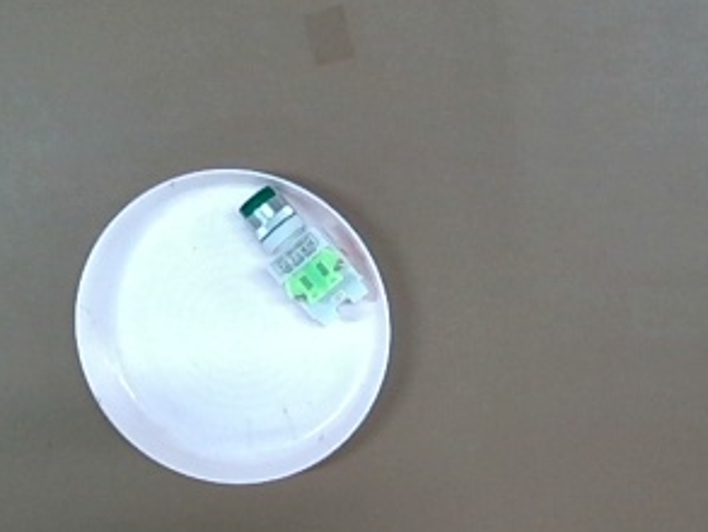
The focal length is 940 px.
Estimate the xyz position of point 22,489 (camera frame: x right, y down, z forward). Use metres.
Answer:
(-0.206, 0.140, 0.592)

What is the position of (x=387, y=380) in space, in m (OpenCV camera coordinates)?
(0.021, 0.069, 0.558)

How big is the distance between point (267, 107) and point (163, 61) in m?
0.066

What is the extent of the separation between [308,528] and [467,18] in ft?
1.040

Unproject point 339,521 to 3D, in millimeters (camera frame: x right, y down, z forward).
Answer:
(-9, 157, 569)

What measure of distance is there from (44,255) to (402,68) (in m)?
0.240

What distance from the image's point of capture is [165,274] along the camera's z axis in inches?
22.28

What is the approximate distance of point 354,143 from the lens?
55.0cm

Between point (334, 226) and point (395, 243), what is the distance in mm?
38

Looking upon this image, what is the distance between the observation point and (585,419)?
54.5 centimetres

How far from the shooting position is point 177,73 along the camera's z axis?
55.9 cm

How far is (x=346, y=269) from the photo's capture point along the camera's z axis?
532 mm

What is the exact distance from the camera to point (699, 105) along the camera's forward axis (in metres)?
0.525

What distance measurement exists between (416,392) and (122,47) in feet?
0.867

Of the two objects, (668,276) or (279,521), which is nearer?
(668,276)

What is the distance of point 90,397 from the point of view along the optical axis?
1.909ft

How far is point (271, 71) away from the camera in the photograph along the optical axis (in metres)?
0.553

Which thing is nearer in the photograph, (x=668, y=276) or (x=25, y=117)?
(x=668, y=276)

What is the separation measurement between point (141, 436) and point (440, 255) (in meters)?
0.210

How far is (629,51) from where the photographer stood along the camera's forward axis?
52.7cm
